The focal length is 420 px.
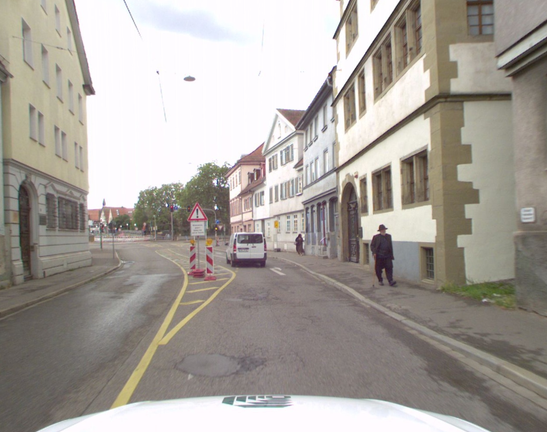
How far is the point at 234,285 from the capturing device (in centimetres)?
1367

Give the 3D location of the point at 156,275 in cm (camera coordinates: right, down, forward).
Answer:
(-531, 266, 1850)

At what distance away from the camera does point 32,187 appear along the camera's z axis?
16.7 m

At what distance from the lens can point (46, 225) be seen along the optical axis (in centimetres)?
1832

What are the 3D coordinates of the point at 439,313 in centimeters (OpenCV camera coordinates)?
(303, 179, 787)

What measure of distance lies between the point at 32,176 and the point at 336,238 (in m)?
15.5

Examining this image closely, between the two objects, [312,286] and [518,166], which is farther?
[312,286]

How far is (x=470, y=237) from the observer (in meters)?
10.4

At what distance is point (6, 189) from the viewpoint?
14.2m

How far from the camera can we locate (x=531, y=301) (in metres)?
7.19

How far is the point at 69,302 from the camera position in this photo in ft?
34.8

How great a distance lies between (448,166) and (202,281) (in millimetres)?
8932

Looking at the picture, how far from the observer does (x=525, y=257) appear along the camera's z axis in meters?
7.33

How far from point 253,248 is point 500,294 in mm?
14233

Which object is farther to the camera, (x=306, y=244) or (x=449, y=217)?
(x=306, y=244)

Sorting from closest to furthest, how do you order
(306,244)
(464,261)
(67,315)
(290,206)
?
(67,315), (464,261), (306,244), (290,206)

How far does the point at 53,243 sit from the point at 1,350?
1466cm

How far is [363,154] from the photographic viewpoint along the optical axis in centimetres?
1678

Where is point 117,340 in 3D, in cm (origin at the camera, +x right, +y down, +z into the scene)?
(-246, 193, 634)

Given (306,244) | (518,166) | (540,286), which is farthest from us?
(306,244)

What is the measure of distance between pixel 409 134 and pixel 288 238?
2725cm

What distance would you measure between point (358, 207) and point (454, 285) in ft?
26.2

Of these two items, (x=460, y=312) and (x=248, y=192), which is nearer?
(x=460, y=312)
